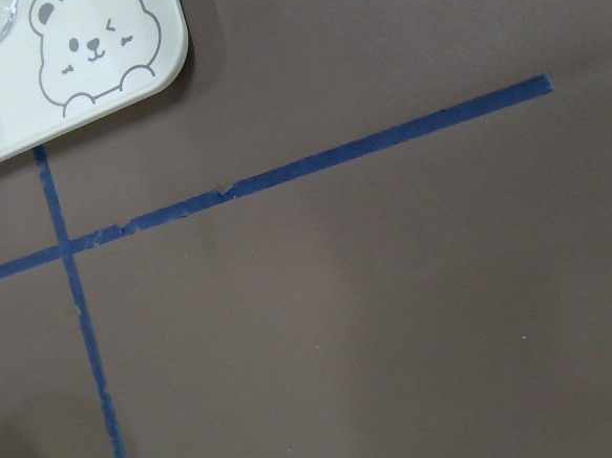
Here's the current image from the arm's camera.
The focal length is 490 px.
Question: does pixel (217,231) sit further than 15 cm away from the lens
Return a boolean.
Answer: True

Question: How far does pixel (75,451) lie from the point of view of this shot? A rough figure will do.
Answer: 35 cm

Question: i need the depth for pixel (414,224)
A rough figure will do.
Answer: 27 cm

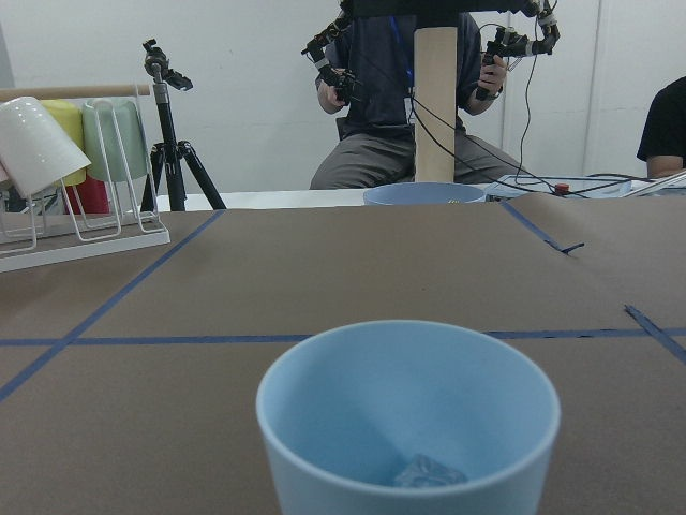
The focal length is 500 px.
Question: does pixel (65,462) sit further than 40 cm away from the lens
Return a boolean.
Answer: False

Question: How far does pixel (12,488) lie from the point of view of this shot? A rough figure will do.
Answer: 22 cm

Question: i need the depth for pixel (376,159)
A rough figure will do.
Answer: 153 cm

